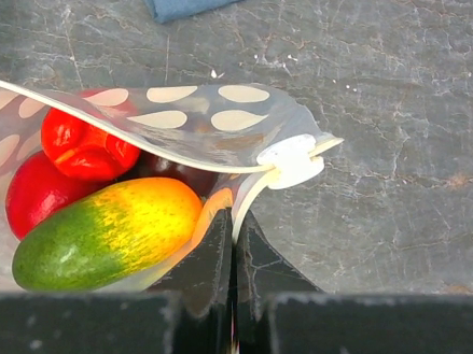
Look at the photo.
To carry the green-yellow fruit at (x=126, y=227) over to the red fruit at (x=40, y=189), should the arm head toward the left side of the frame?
Yes
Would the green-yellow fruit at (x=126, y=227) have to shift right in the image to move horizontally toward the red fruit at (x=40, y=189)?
No
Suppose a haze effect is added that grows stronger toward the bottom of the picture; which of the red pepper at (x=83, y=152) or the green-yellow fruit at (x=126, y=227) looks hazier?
The green-yellow fruit
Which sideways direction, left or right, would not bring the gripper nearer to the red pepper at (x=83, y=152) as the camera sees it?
Right
